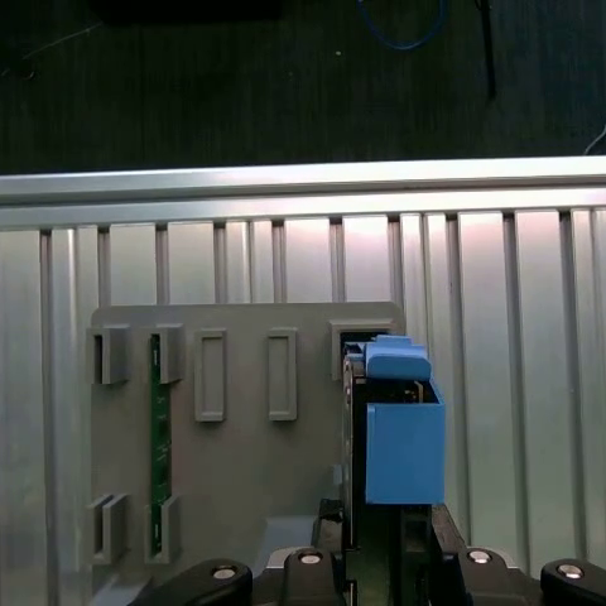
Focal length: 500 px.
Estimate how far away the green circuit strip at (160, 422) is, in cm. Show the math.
True size ~ 12.5 cm
Opposite edges: (160, 351), (160, 549)
Size in pixels = 549 - 351 = 198 px
Depth = focal length * true size / size in pixels = 500 * 12.5 / 198 = 31.6 cm
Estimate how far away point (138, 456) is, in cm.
32.7
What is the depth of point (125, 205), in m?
0.337
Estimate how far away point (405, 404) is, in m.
0.125
